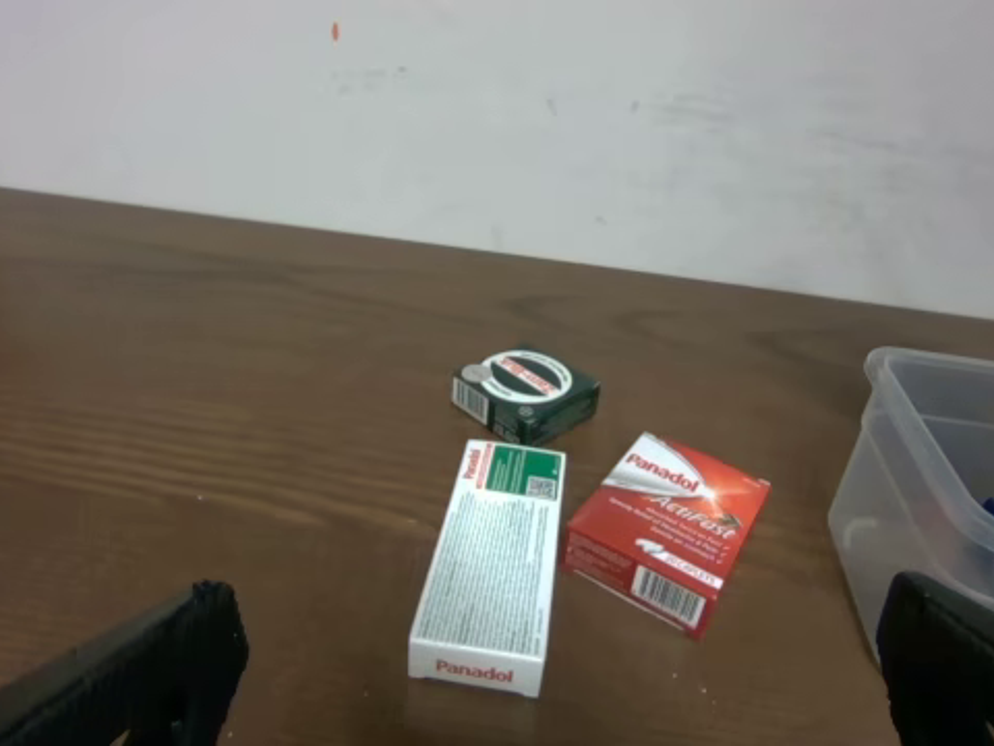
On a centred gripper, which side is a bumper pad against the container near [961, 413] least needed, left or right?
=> left
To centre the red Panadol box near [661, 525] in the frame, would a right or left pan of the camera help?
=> right
